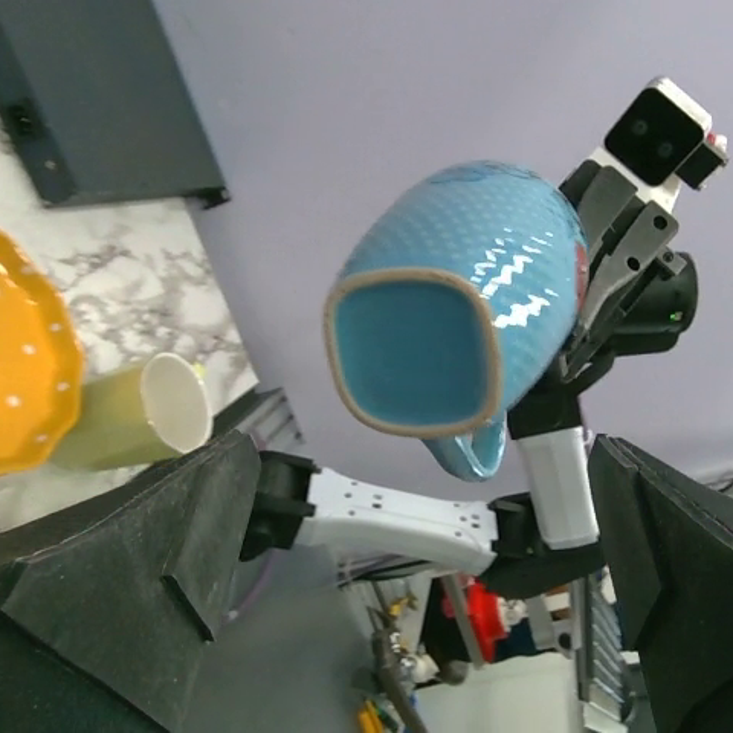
Operator: Which image direction, right or left, takes a centred tool away from the orange white-dotted plate near (17, 347)?
Robot: right
Operator: Suppose the robot wants the orange white-dotted plate near (17, 347) dead centre in its view. Should it rotate the camera left or right?
Robot: left
